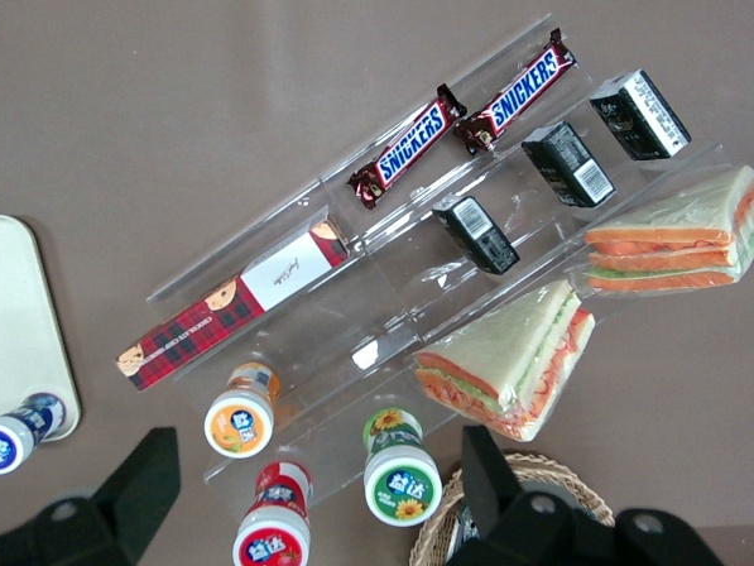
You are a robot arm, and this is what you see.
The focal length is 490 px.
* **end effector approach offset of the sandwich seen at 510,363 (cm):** 17.1
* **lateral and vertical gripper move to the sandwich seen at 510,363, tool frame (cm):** 11.4 right / 3.6 down
